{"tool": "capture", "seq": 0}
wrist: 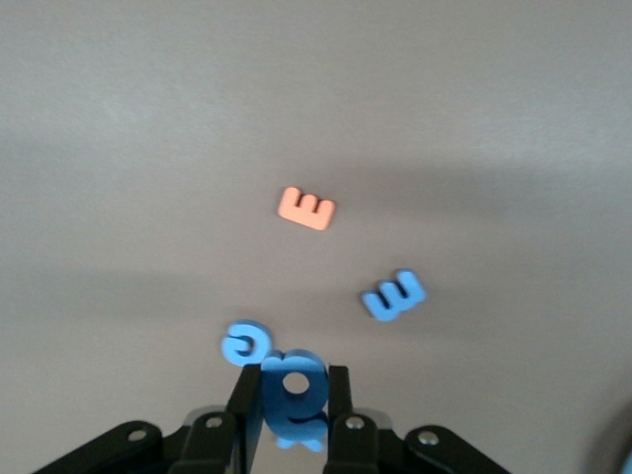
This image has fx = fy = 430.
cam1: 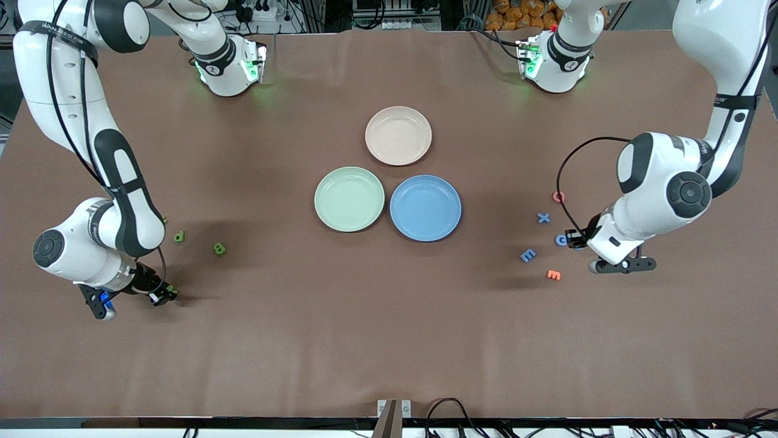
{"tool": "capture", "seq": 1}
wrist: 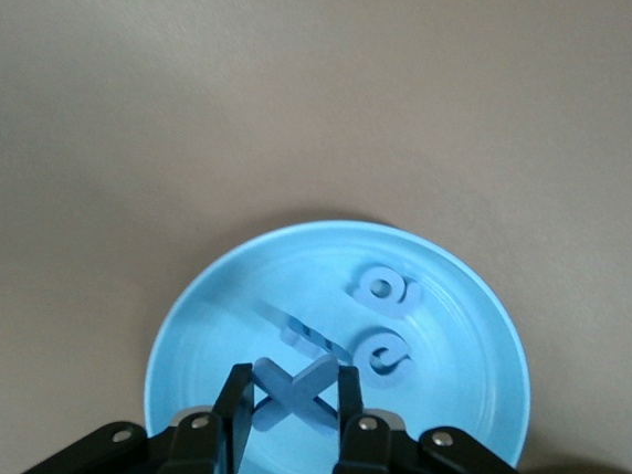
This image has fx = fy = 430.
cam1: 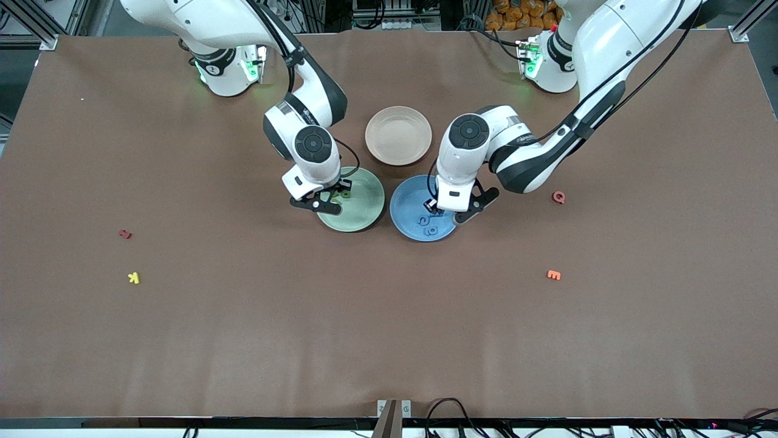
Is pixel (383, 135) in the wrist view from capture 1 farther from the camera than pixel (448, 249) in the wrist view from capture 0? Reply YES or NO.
NO

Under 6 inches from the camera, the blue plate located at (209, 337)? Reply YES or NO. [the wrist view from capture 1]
NO

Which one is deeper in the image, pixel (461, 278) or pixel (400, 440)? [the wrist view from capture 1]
pixel (461, 278)

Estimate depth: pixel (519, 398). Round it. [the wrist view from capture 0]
roughly 12 inches

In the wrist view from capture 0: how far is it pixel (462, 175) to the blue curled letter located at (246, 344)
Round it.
roughly 7 inches

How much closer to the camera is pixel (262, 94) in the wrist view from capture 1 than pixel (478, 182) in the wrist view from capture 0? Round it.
2 inches

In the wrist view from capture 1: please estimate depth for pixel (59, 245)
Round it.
roughly 9 inches

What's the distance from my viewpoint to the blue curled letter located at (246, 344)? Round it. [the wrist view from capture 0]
roughly 11 inches

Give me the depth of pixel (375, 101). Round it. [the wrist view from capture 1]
roughly 9 inches

